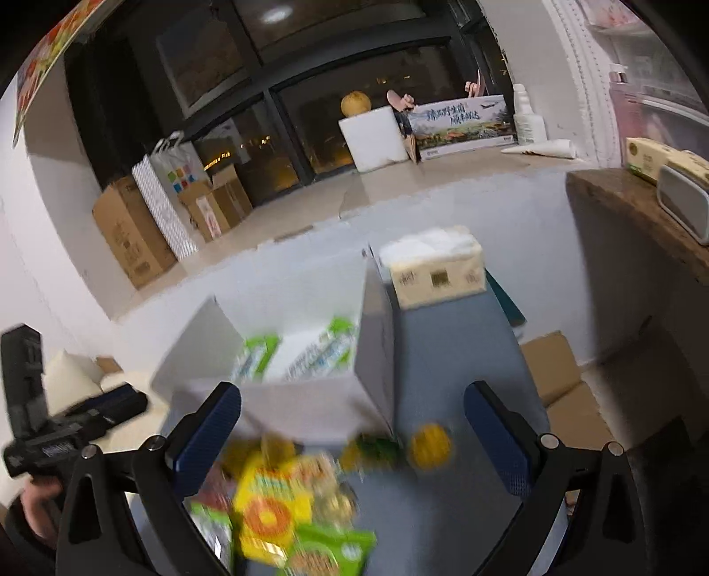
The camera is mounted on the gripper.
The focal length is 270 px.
**How much distance lies between the tissue pack seen at (x=437, y=273) and the small round yellow cup seen at (x=430, y=445), point to point? [centimetres] Digits only.**
22.9

**Distance from camera: which is greater, the tissue pack seen at (x=437, y=273) or pixel (x=375, y=441)?**
tissue pack seen at (x=437, y=273)

**does pixel (x=396, y=434) sit closer to the lens than pixel (x=261, y=382) does**
no

**What is the depth value of the small round yellow cup seen at (x=430, y=445)? [centimetres] Digits only.**
21.0

**What distance is pixel (x=407, y=266) from the camera at? [centimetres] Digits only.**
35.8

**what is distance of pixel (x=329, y=261) to the camera
[centimetres] Digits only.**
36.8

